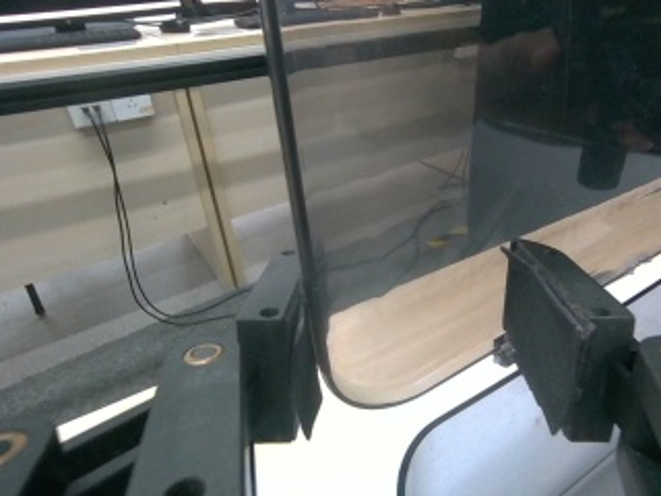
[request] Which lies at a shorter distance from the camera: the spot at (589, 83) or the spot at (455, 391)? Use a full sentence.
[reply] Comparing the spot at (589, 83) and the spot at (455, 391), the smaller distance from the camera belongs to the spot at (455, 391).
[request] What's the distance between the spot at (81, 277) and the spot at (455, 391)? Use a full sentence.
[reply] The vector from the spot at (81, 277) to the spot at (455, 391) has a length of 1776 mm.
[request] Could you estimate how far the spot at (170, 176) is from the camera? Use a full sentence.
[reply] The distance between the lens and the spot at (170, 176) is 1211 mm.
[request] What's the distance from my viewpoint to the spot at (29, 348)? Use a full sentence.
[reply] The picture puts the spot at (29, 348) at a depth of 1349 mm.
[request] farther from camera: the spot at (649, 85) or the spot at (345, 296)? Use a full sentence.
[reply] From the camera's viewpoint, the farther of the spot at (649, 85) and the spot at (345, 296) is the spot at (649, 85).
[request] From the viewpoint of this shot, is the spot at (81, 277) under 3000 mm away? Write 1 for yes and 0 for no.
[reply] 1
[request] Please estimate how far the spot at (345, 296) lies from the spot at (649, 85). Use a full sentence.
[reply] Taking depth into account, the spot at (345, 296) and the spot at (649, 85) are 123 mm apart.
